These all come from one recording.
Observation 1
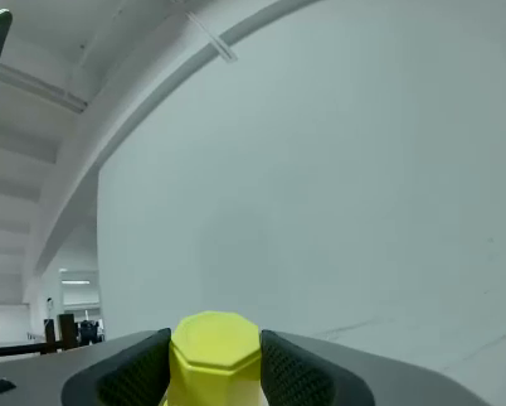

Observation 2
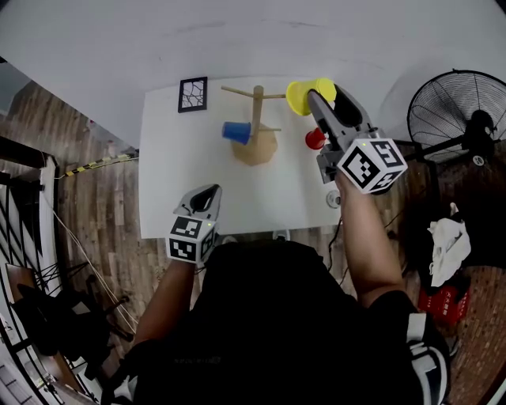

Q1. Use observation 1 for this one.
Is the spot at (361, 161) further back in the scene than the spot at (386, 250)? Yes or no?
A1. yes

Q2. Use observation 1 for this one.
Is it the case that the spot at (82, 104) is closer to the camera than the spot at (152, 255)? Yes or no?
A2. no

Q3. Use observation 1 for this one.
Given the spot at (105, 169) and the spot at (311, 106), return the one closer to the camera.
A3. the spot at (311, 106)

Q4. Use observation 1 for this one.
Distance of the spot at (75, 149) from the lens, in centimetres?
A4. 146.0 cm

